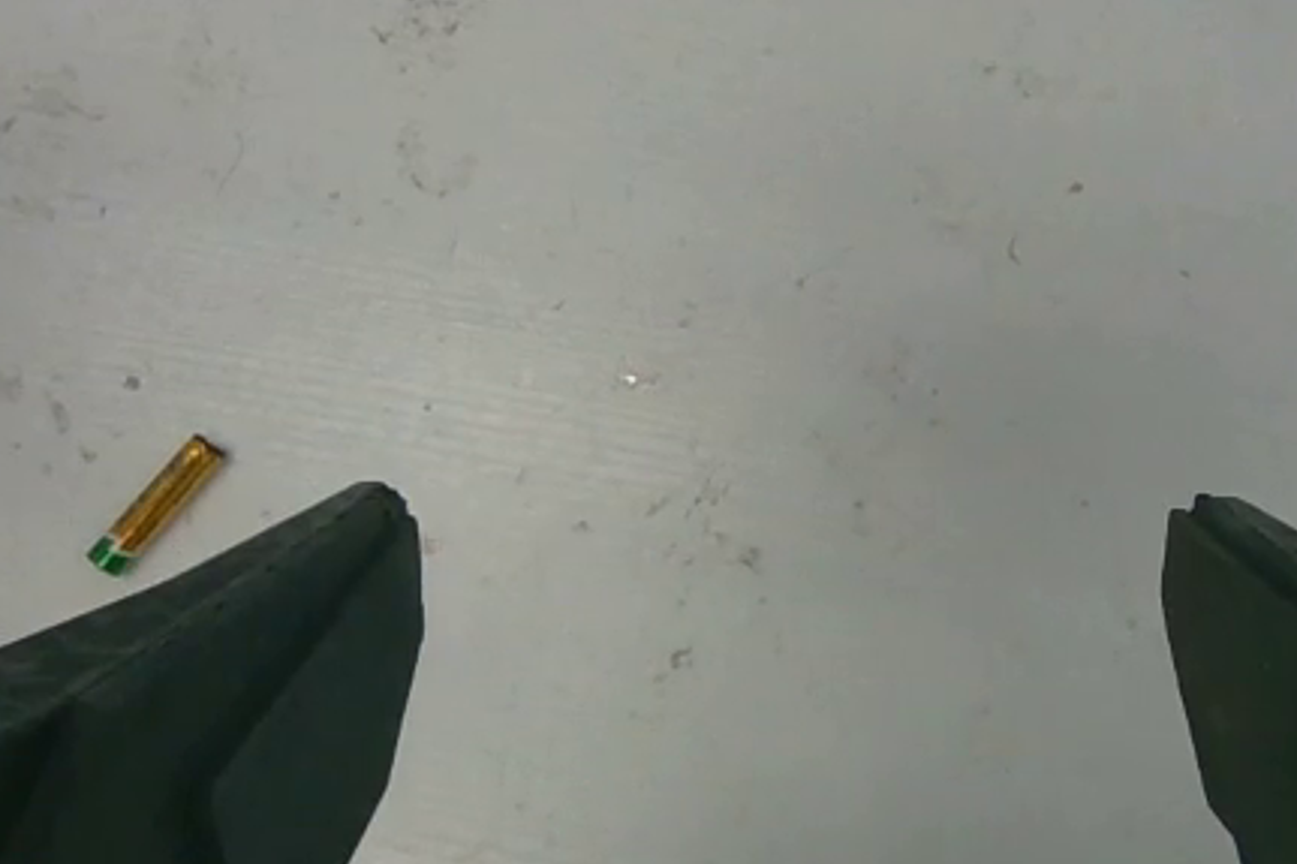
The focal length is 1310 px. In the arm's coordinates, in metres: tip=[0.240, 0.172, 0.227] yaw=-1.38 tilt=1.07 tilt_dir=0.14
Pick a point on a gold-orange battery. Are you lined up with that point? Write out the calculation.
Gold-orange battery: pixel (200, 459)
Where the gripper would land if lowered vertically: (723, 561)
Error right in the image ≈ -0.144 m
Error up in the image ≈ 0.027 m
Image right, in the arm's axes = (cos(yaw), sin(yaw)) = (cos(-1.38), sin(-1.38)) = (0.190, -0.982)
Image up, in the arm's axes = (-sin(yaw), cos(yaw)) = (0.982, 0.190)
Move = error right · image right + error up · image up = -0.144 · (0.190, -0.982) + 0.027 · (0.982, 0.190) = (-0.001, 0.147) m
Goal = tip + move = (0.240, 0.172) + (-0.001, 0.147) = (0.239, 0.319) m
Distance to move = √((-0.001)² + 0.147²) = 0.147 m
Lined up (within 0.02 m)? 0.147 ≥ 0.02, so no
